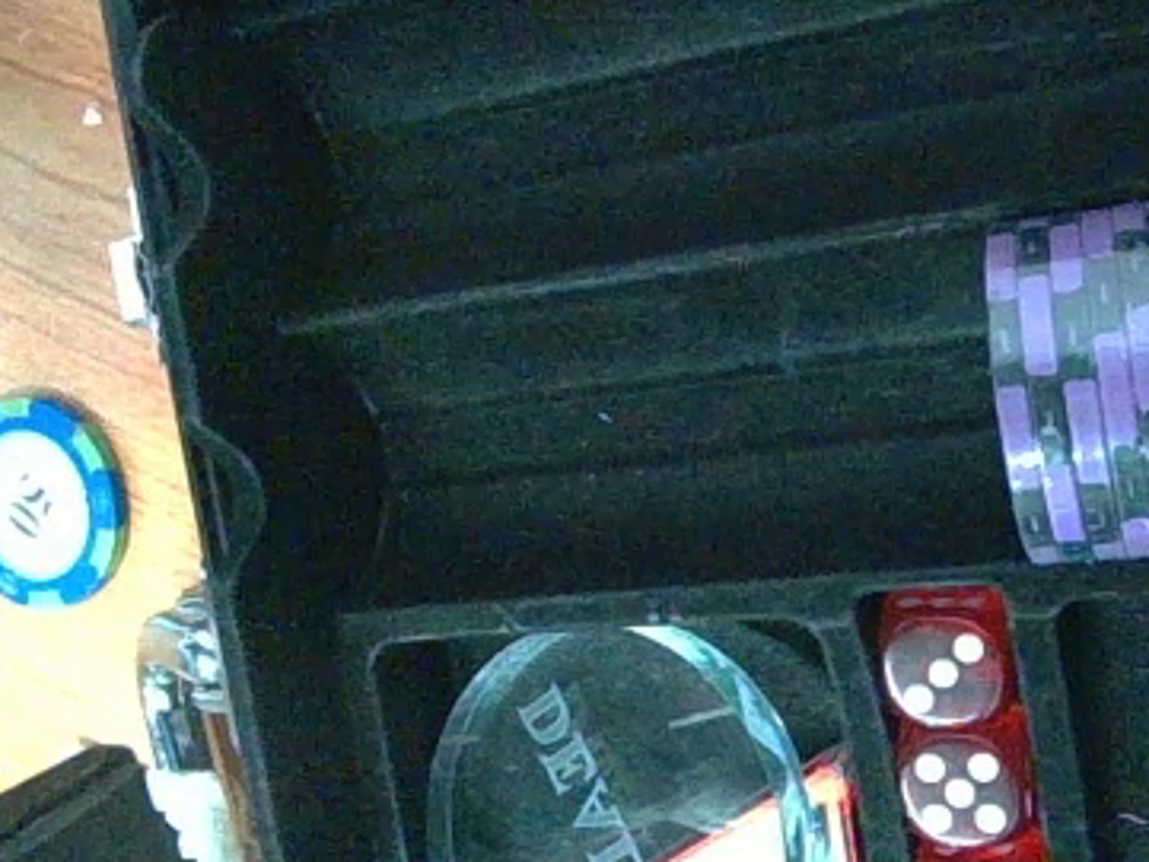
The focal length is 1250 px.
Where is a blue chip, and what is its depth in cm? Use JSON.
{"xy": [36, 488], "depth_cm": 23.0}
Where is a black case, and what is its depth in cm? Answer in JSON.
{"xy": [580, 160], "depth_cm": 18.0}
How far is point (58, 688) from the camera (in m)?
0.235
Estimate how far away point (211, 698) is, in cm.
21.2
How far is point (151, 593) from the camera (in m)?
0.225
